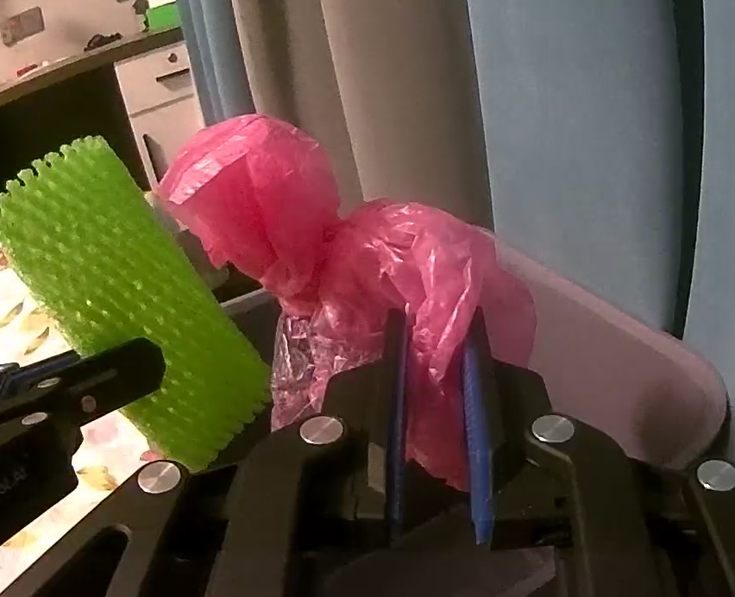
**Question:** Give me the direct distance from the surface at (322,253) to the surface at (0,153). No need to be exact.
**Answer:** 174 cm.

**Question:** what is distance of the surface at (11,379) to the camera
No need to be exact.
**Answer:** 14 cm.

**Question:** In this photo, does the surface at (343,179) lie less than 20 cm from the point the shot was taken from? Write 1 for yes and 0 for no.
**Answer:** 0

